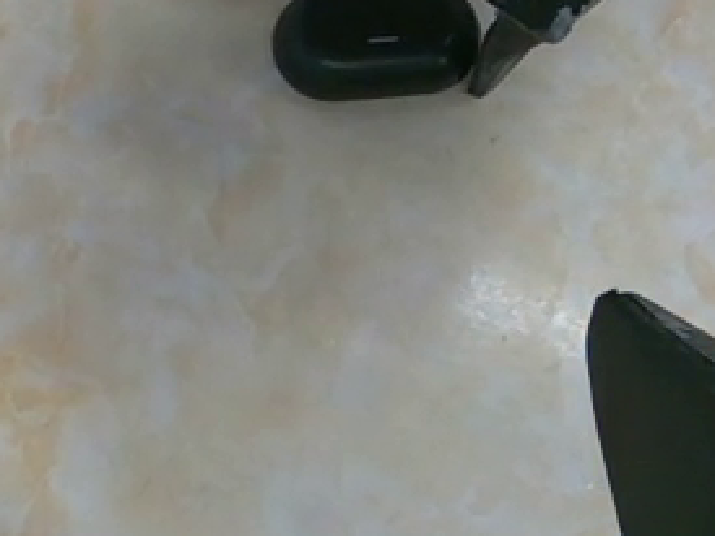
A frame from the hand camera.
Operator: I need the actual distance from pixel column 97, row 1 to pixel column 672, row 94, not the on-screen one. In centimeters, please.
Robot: 19.6
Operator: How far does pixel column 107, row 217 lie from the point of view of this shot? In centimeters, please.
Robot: 34.7
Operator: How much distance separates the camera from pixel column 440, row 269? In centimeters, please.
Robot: 35.1
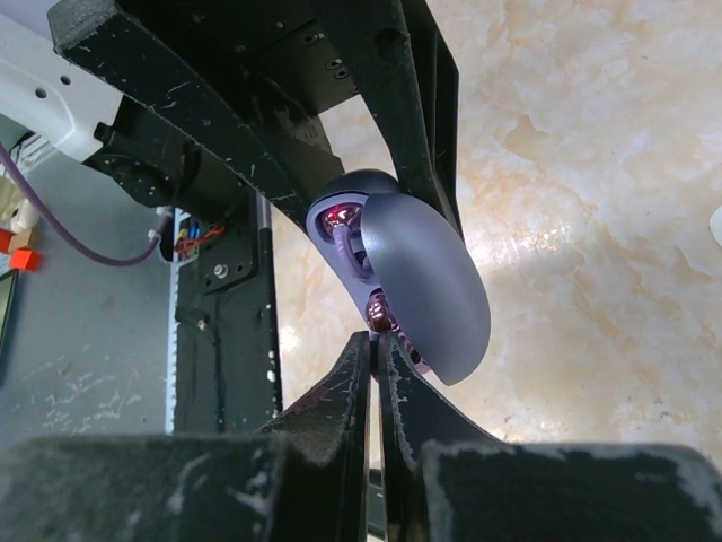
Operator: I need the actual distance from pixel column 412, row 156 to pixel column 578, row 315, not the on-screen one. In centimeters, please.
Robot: 21.1
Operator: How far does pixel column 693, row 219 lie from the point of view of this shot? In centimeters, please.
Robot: 28.2
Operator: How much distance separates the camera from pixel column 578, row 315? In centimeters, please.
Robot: 30.1
